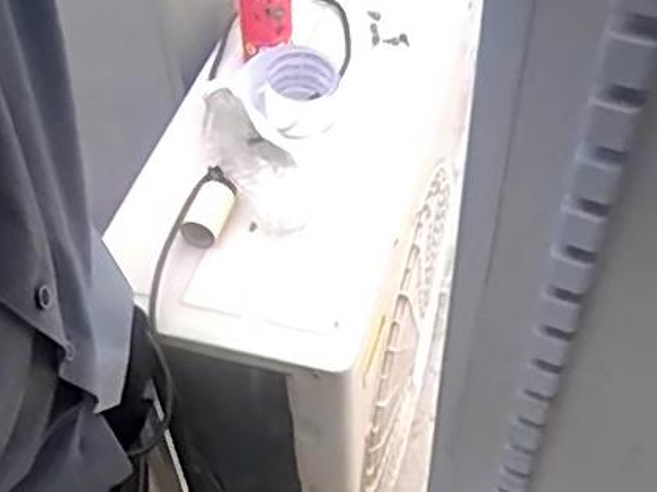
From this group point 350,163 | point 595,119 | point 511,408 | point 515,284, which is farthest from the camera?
point 350,163

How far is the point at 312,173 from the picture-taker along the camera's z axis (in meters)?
1.004

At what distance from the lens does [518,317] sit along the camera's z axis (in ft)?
1.583

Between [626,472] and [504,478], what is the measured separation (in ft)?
0.443

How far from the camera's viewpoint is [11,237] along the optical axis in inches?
13.45

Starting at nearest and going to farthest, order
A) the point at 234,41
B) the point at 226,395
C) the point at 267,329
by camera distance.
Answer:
the point at 267,329 → the point at 226,395 → the point at 234,41

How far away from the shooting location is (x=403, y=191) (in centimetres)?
102.1

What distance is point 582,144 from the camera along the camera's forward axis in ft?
1.223

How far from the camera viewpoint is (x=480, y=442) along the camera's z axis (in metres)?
0.593

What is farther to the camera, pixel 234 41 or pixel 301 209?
pixel 234 41

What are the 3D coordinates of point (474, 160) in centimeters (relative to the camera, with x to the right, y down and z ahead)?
(7.3, -4.3, 44.4)

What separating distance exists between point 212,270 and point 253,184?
10.5 cm

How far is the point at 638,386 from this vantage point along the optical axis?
0.653m

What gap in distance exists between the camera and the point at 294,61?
1.050 m

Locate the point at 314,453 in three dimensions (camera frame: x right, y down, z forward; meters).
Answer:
(-0.015, 0.225, 0.956)

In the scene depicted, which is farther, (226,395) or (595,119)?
(226,395)

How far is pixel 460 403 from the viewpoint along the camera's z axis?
1.919 feet

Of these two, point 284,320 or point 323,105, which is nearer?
point 284,320

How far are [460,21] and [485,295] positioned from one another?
83.2 centimetres

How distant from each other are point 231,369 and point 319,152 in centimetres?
28.4

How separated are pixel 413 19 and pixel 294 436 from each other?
2.054ft

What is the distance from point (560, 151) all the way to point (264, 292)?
0.537 m

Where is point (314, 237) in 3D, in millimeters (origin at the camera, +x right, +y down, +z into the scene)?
(-15, -9, 936)
